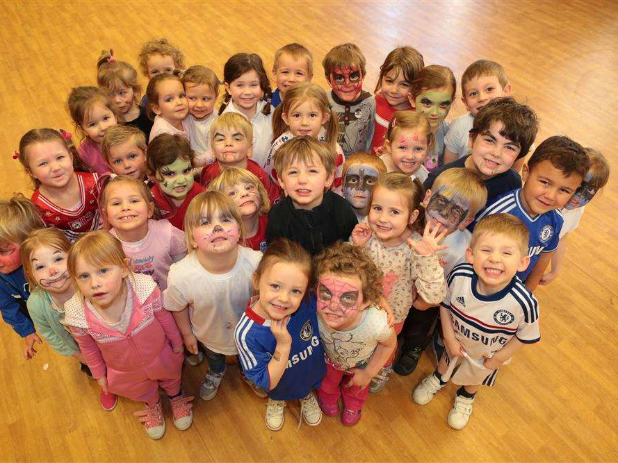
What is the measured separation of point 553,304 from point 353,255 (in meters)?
1.85

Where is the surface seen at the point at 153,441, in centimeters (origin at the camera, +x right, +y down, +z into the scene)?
(-80, 108, 230)

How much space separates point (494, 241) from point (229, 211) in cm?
110

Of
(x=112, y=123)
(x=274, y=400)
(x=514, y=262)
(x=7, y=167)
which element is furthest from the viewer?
(x=7, y=167)

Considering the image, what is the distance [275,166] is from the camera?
2.21 m

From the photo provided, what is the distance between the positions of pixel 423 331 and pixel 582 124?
322cm

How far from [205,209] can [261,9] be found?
5.46 meters

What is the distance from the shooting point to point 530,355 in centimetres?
269

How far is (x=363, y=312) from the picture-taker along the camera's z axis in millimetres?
1897

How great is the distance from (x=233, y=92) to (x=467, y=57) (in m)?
3.66

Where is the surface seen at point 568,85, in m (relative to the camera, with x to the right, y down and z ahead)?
(2.80, -1.58, 4.98)

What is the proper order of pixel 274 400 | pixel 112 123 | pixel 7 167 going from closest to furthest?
pixel 274 400, pixel 112 123, pixel 7 167

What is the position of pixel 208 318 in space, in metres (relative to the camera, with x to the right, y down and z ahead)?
(-0.46, 0.39, 2.03)

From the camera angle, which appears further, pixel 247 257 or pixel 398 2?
pixel 398 2

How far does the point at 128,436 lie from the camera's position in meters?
2.31

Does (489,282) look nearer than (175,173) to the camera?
Yes

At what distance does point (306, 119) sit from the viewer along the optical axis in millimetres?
2501

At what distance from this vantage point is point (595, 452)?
7.53 ft

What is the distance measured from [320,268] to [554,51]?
208 inches

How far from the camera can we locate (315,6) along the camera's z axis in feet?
21.1

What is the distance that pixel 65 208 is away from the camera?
2.34 metres

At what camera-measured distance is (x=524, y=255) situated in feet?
6.29

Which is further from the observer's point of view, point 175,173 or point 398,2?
point 398,2
